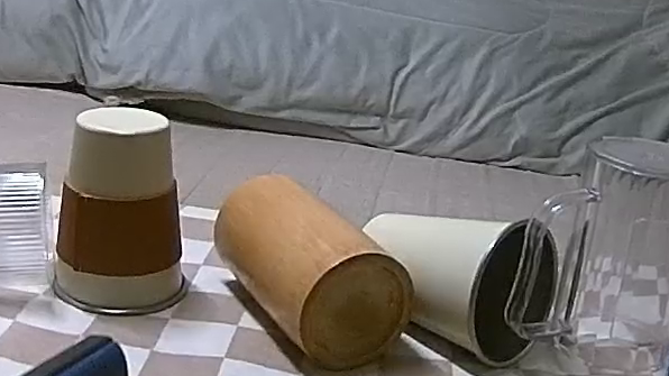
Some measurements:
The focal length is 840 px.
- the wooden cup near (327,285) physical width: 6.5cm
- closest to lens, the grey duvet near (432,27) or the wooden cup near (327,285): The wooden cup
